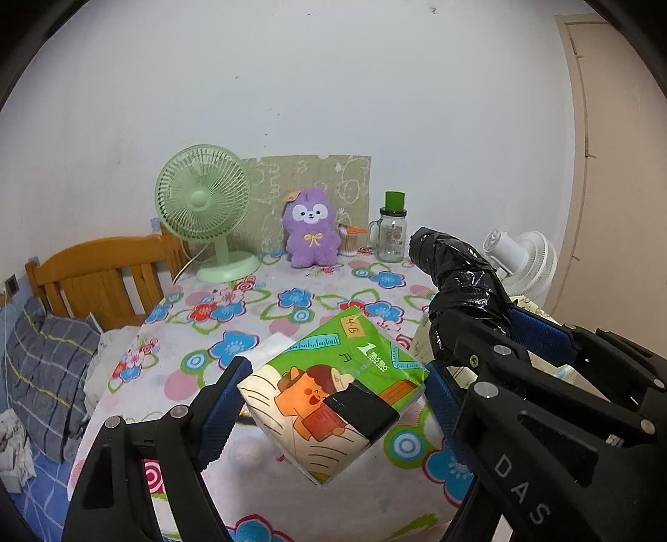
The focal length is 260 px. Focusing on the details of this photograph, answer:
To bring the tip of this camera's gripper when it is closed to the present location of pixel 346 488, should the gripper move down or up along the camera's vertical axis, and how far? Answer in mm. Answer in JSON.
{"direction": "down", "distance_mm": 153}

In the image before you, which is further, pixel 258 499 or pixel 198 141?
pixel 198 141

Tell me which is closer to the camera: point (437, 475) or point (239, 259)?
point (437, 475)

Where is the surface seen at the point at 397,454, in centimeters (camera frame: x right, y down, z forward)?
(6.4, 17.0, 22.4)

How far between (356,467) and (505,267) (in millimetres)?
807

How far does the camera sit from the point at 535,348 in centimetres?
10.0

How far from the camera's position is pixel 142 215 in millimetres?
603

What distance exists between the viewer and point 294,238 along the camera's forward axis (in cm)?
62.6

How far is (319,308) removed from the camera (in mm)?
475

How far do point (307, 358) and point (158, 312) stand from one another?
0.499m

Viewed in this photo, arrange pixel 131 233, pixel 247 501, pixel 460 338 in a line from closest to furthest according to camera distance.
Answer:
pixel 460 338, pixel 247 501, pixel 131 233

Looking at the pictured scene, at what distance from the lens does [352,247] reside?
71.2cm

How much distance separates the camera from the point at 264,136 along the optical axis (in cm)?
59.1

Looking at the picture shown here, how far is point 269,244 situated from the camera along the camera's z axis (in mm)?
742

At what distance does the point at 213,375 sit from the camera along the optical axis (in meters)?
0.318

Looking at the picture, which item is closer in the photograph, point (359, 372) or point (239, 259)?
point (359, 372)

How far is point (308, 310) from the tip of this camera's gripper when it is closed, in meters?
0.342

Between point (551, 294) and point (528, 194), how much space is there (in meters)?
0.570

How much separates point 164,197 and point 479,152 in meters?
0.938

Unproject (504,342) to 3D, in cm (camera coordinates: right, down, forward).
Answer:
(6.2, 1.9, 8.0)

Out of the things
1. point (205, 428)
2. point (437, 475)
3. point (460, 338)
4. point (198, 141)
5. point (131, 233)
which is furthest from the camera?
point (131, 233)

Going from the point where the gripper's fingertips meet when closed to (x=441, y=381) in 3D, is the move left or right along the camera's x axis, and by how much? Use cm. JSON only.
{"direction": "right", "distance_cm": 4.0}

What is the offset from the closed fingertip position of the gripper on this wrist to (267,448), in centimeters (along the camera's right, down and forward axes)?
(-7.3, 13.2, 9.9)

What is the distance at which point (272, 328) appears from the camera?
42.0 cm

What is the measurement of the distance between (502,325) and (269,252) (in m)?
0.703

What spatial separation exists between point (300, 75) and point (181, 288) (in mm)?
652

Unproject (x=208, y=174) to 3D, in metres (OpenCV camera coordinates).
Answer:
(-0.252, -0.229, 0.423)
